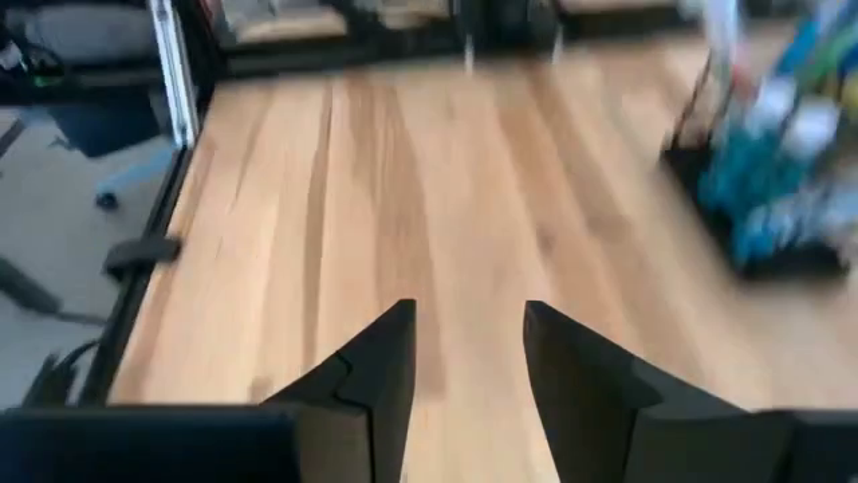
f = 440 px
How far forward along the tool axis does the caddy at (771,175) sit relative to the gripper's fingertips? 0.204 m.
My fingers vs the caddy at (771,175): how far apart, left to right? Right: 0.230 m.
